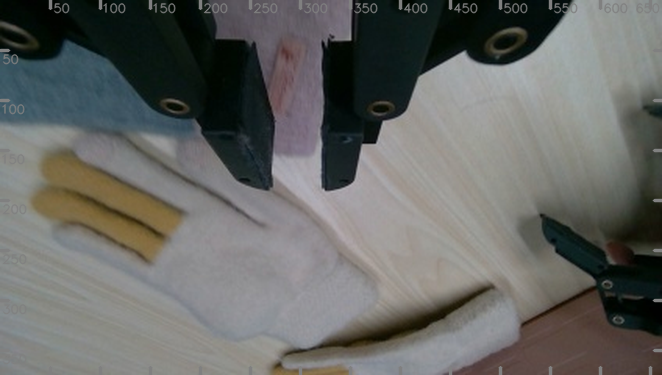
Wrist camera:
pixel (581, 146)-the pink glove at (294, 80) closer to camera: The pink glove at (294, 80).
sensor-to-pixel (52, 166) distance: 15.6 cm.
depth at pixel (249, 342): 26.2 cm.
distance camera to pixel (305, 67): 13.8 cm.
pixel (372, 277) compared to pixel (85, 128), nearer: Pixel (85, 128).
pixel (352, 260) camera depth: 22.6 cm.
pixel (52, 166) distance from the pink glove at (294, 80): 12.0 cm.
